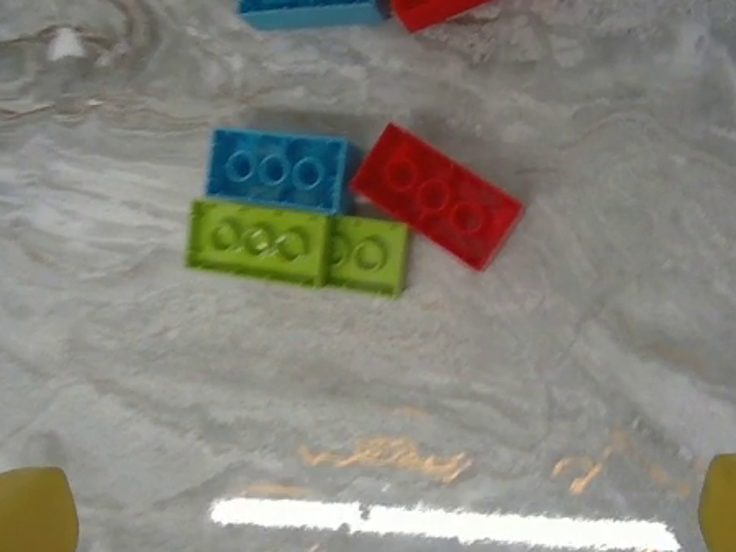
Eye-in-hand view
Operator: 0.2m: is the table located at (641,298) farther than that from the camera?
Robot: Yes.
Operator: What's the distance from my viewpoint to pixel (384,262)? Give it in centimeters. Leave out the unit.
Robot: 27.2
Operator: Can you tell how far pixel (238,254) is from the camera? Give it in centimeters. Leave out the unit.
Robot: 28.3
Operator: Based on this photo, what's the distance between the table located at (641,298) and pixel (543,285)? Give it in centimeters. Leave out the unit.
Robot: 3.8
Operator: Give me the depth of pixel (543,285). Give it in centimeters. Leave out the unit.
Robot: 26.1
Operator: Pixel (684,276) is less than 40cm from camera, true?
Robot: Yes.
